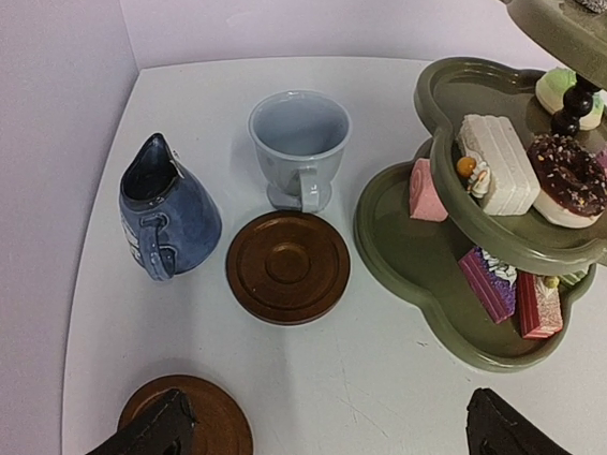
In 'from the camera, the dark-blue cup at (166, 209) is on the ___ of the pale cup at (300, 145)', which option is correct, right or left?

Left

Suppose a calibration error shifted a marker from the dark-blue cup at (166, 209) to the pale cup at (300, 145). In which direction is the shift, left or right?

Right

